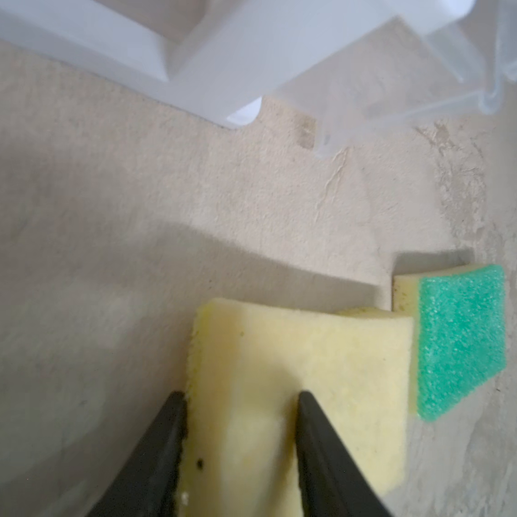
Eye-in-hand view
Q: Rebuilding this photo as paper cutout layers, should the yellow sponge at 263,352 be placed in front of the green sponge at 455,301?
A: yes
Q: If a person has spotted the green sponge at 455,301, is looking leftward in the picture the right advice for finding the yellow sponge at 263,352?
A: yes
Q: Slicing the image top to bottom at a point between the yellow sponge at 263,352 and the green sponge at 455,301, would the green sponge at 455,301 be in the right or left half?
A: right
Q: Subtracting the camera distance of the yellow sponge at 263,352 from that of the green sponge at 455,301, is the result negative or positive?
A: positive
